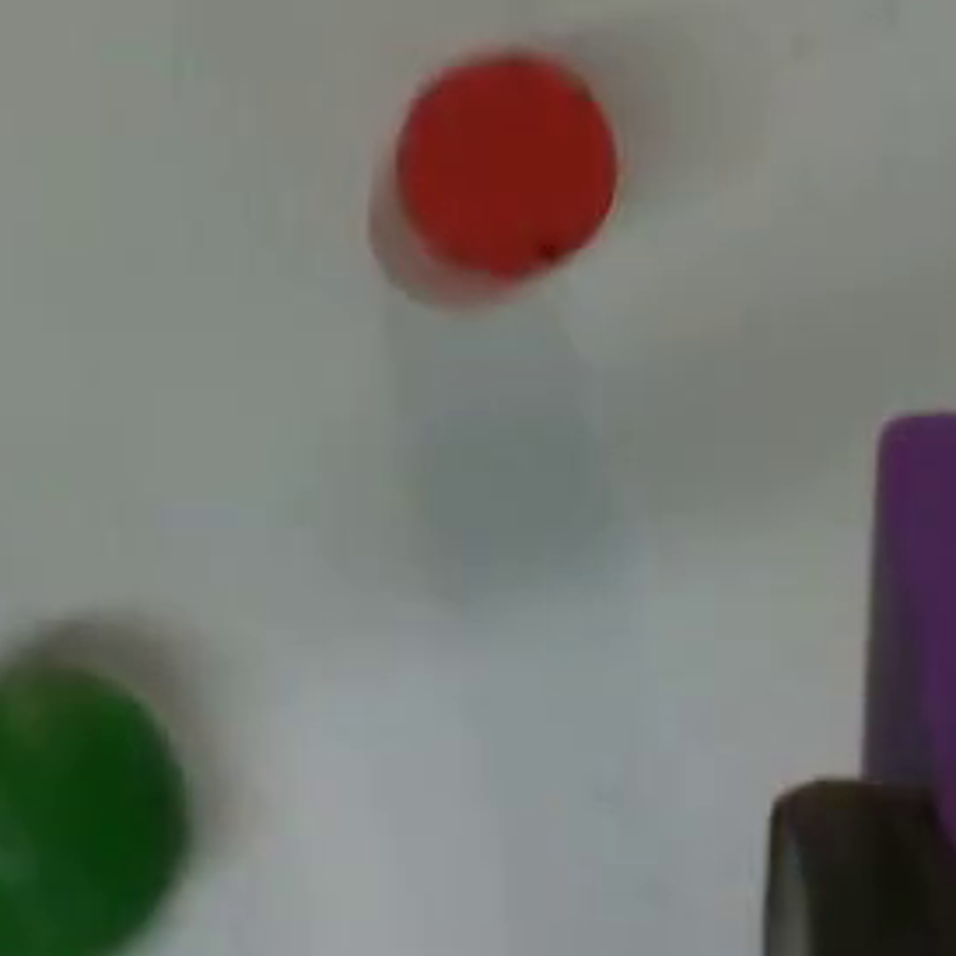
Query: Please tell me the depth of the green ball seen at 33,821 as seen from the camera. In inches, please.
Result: It's about 11.5 in away.
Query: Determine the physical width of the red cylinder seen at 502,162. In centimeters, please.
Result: 3.0 cm or so.
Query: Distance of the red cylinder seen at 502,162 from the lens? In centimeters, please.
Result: The camera is 27.8 cm from the red cylinder seen at 502,162.
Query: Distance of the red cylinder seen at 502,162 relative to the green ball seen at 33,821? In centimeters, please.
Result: Best guess: 11.0 cm.
